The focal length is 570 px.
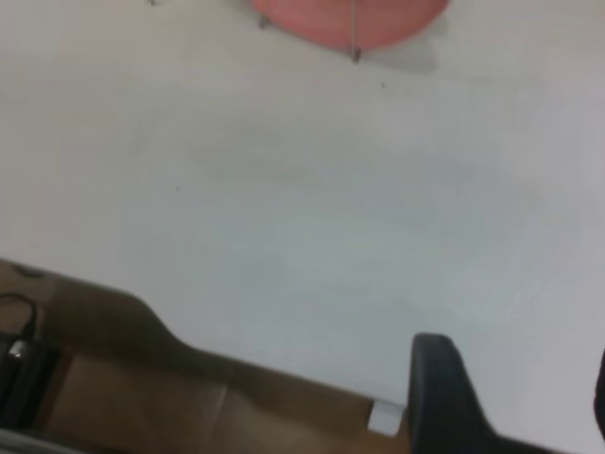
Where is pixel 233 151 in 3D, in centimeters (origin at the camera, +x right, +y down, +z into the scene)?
(-5.1, -6.3, 45.1)

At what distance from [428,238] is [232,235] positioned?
0.15m

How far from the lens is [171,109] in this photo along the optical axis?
1.517 ft

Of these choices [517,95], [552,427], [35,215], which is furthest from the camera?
[517,95]

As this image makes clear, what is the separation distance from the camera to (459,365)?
0.349 feet

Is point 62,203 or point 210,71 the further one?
point 210,71

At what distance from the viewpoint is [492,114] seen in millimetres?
467

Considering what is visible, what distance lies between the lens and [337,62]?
480 mm

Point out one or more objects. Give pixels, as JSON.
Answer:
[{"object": "rack wire", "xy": [354, 15]}]

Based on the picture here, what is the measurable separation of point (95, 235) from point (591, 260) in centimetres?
36.7

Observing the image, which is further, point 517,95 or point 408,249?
point 517,95

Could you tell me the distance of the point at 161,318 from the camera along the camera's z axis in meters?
0.41

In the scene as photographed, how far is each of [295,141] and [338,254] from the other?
99 millimetres

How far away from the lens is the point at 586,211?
0.44 meters

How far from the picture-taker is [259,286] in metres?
0.42

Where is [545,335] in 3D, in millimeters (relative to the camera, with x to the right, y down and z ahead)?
(176, 73, 411)

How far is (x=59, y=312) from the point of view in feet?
4.37

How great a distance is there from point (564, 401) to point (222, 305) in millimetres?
245
